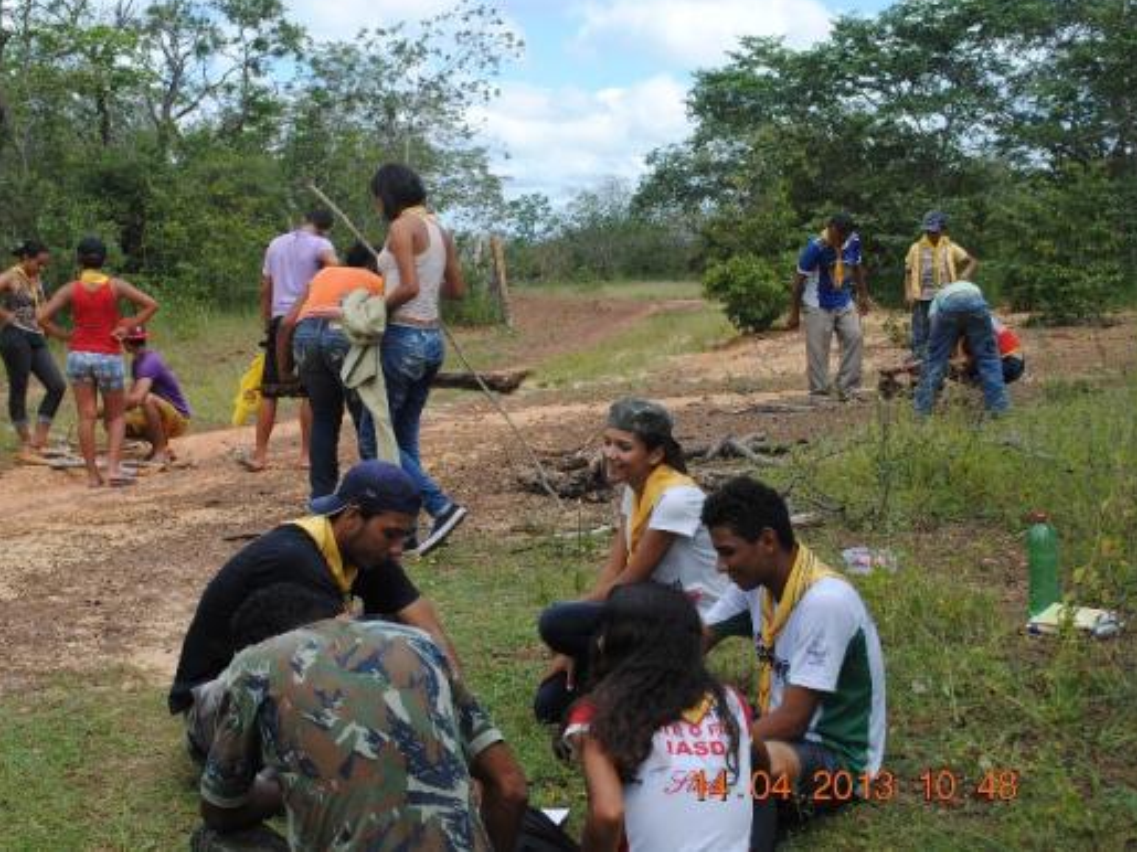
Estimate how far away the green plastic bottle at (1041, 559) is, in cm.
494.9
